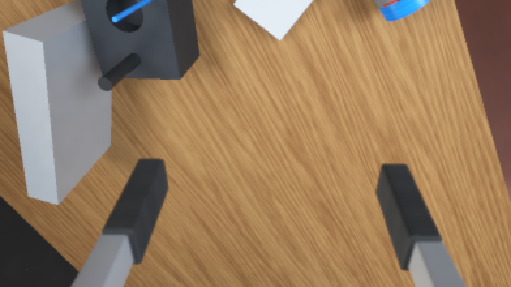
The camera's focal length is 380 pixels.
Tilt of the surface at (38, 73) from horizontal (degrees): 1°
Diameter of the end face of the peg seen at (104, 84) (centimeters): 1.4 cm
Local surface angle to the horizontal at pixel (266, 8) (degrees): 0°
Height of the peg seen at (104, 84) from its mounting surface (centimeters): 5.7 cm
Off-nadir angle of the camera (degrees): 37°
